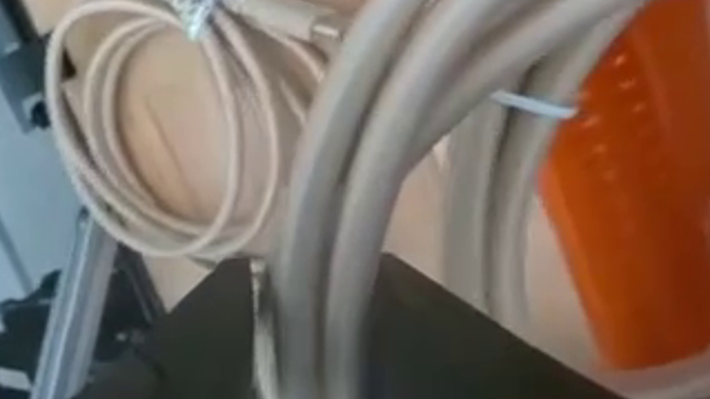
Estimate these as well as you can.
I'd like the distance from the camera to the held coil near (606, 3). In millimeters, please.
99 millimeters

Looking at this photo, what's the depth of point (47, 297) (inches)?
20 inches

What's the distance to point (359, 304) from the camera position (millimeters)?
96 millimeters

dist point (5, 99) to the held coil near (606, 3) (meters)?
1.93 meters

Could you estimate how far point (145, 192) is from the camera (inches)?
14 inches

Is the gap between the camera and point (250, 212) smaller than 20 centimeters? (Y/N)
N

